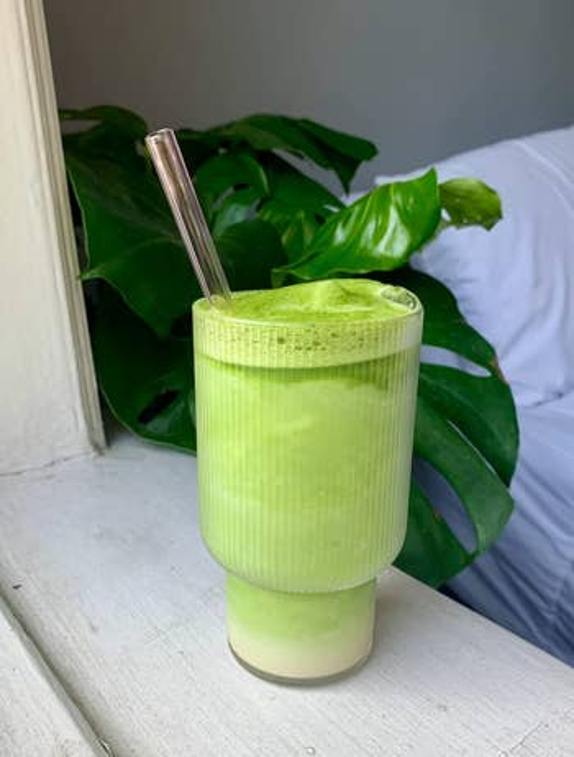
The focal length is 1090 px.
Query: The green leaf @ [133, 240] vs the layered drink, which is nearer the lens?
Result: the layered drink
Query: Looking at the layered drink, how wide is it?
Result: about 6.8 cm
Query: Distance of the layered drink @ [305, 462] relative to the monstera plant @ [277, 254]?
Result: about 22.1 cm
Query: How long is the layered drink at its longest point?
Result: about 13.0 cm
